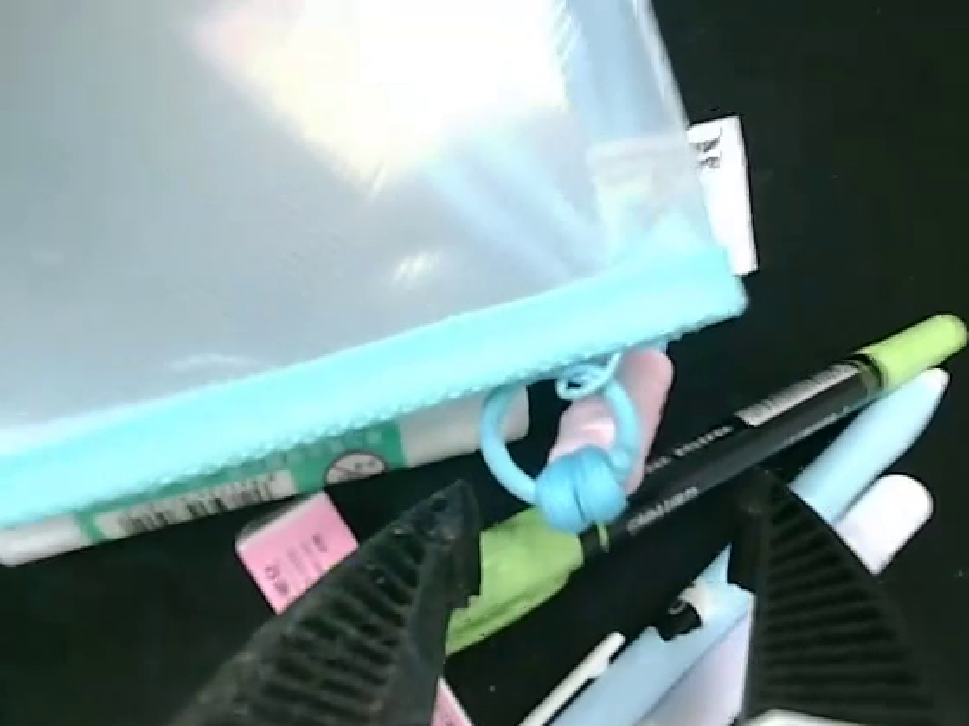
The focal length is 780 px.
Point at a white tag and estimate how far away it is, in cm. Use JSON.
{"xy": [722, 170], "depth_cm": 16.3}
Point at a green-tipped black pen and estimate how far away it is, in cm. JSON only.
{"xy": [762, 420], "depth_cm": 15.2}
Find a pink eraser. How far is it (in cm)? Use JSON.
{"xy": [296, 554], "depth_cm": 12.3}
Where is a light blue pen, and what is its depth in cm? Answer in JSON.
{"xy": [831, 476], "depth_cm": 16.2}
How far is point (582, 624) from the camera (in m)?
0.15
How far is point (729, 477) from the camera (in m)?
0.15
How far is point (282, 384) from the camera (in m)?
0.11
